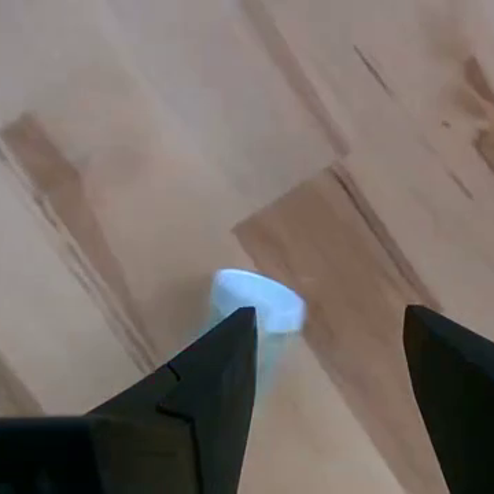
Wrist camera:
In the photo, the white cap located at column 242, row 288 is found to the left of the gripper.
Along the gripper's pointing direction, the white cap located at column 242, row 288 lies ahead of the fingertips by 2.9 cm.
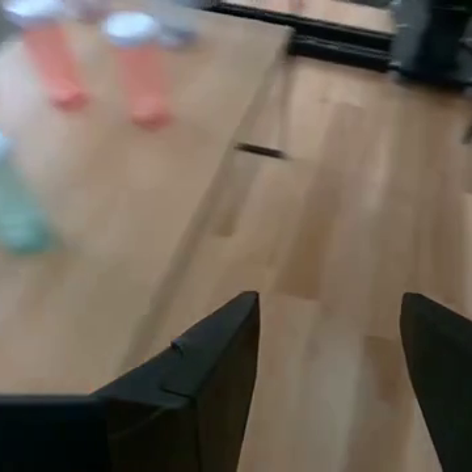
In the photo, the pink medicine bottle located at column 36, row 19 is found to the left of the gripper.
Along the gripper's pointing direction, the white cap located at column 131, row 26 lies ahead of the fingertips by 15.5 cm.
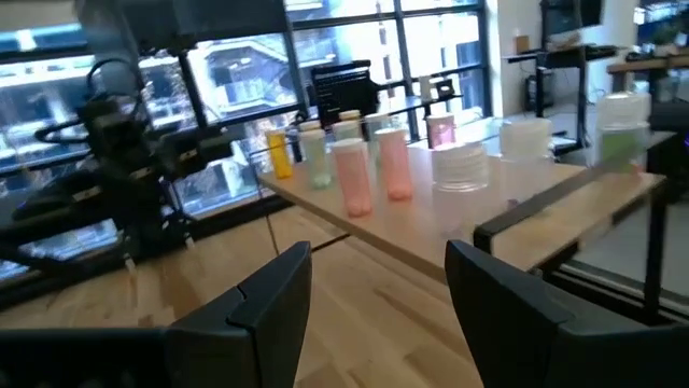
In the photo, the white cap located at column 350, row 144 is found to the left of the gripper.
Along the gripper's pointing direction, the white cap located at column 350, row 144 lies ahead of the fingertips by 17.9 cm.
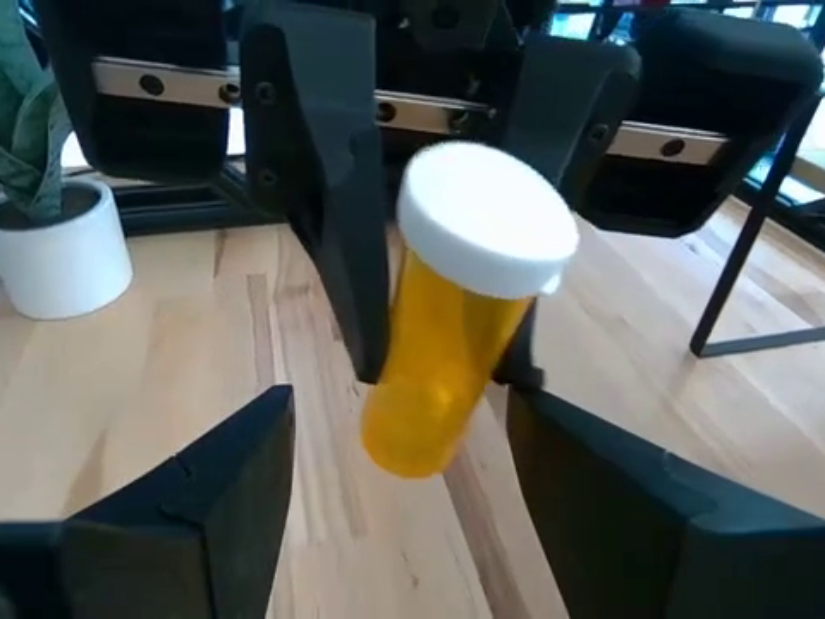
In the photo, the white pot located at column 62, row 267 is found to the left of the gripper.
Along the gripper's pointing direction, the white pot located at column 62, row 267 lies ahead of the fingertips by 29.6 cm.
